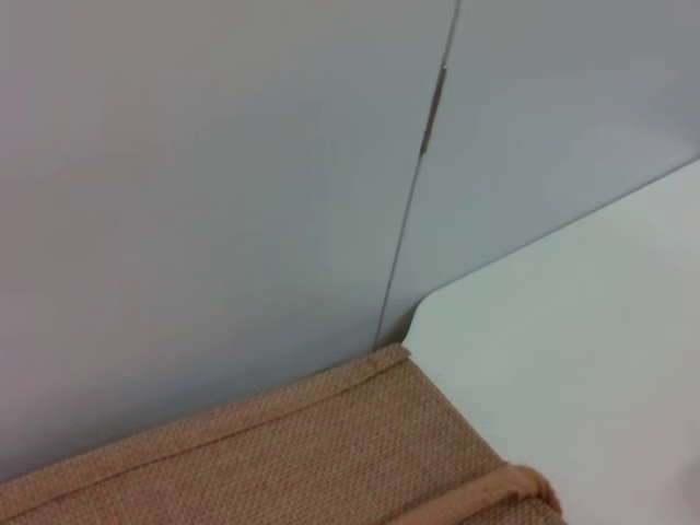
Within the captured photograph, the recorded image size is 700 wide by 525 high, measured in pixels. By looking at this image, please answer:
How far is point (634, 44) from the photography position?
40.2 centimetres

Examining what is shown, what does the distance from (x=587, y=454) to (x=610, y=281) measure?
0.15m

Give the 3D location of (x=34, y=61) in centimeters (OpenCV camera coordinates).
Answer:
(-8.6, -5.7, 18.7)

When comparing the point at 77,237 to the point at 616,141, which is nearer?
the point at 77,237

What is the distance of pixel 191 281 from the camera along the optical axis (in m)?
0.28

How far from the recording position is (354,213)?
319mm

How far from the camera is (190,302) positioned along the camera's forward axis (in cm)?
28.3

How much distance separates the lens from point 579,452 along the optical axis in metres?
0.33

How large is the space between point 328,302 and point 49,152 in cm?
17.3

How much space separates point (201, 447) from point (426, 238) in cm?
16.7

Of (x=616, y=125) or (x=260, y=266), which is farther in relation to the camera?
(x=616, y=125)

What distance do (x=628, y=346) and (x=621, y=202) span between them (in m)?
0.17

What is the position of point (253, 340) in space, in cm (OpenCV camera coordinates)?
(-4.4, 3.7, 32.7)

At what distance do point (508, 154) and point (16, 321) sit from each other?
266mm

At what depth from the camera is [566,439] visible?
13.35 inches

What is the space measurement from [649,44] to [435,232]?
184mm

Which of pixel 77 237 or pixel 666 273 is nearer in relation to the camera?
pixel 77 237

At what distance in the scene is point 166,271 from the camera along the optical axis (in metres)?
0.26

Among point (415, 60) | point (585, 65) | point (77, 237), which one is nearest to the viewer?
point (77, 237)

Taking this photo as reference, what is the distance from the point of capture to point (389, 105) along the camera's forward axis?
0.29 metres

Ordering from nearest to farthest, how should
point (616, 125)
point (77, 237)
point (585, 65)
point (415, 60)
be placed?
1. point (77, 237)
2. point (415, 60)
3. point (585, 65)
4. point (616, 125)

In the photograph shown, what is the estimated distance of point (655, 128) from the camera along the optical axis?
0.50 metres

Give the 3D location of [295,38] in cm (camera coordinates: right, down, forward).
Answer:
(-1.7, -8.1, 23.8)
